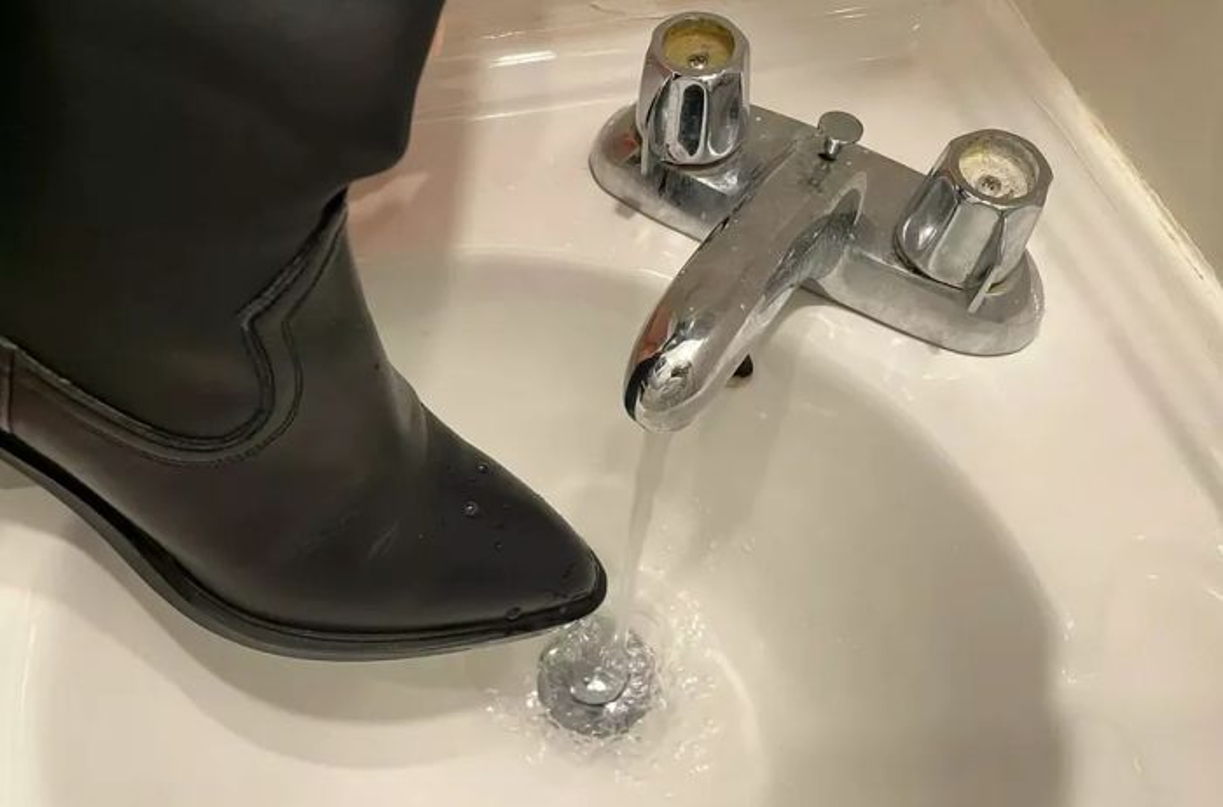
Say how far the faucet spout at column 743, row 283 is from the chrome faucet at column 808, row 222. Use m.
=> about 0.04m
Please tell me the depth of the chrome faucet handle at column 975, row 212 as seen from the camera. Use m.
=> about 0.62m
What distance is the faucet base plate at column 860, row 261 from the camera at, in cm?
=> about 65cm
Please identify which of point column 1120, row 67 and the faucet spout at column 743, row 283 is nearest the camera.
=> the faucet spout at column 743, row 283
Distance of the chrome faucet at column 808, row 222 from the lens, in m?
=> about 0.61m
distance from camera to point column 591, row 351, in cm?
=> about 69cm
